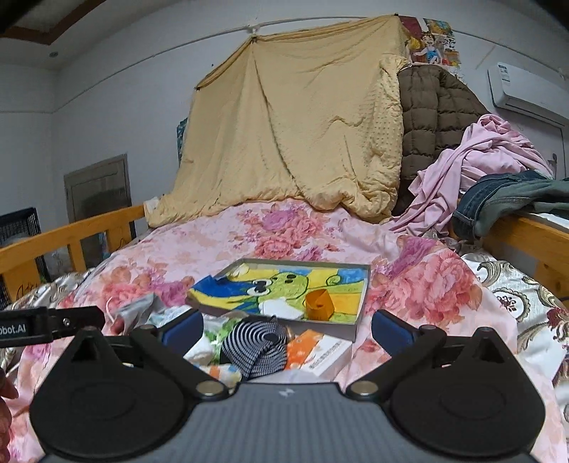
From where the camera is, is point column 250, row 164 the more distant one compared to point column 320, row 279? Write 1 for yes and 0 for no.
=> 1
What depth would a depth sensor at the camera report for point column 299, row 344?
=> Around 350 millimeters.
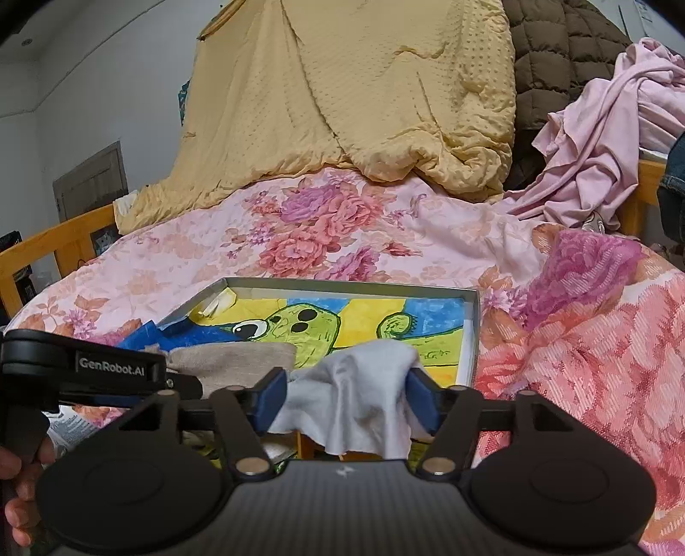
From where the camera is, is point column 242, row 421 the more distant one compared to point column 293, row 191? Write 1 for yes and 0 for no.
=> 0
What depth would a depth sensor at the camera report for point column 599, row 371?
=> Around 149 millimeters.
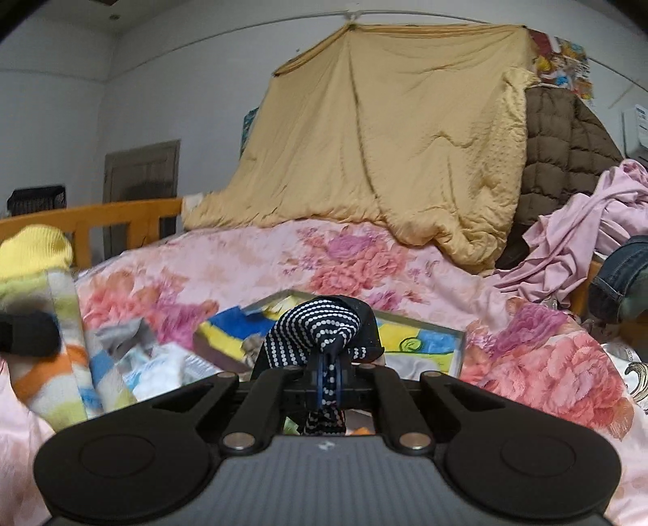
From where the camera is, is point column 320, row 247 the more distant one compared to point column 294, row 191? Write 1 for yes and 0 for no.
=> 0
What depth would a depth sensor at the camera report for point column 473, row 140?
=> Around 912 millimeters.
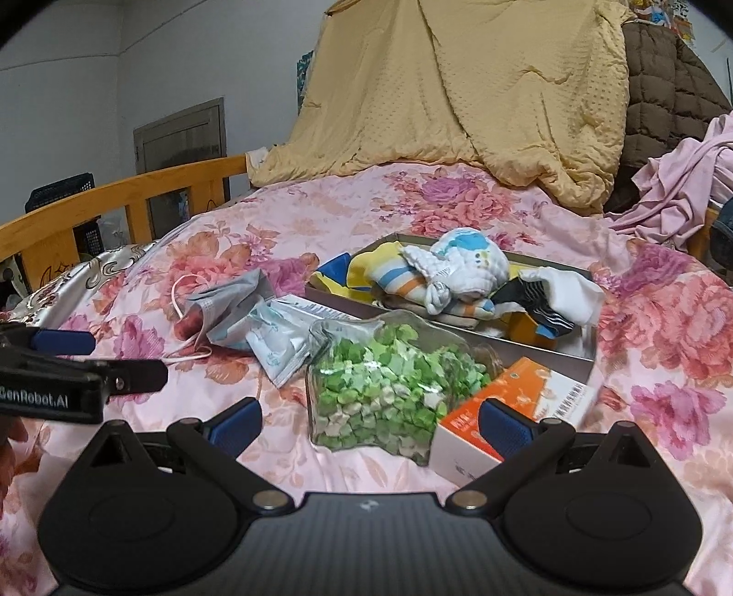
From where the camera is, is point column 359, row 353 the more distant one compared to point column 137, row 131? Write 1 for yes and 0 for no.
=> 0
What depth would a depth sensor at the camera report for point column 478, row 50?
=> Around 863 millimeters.
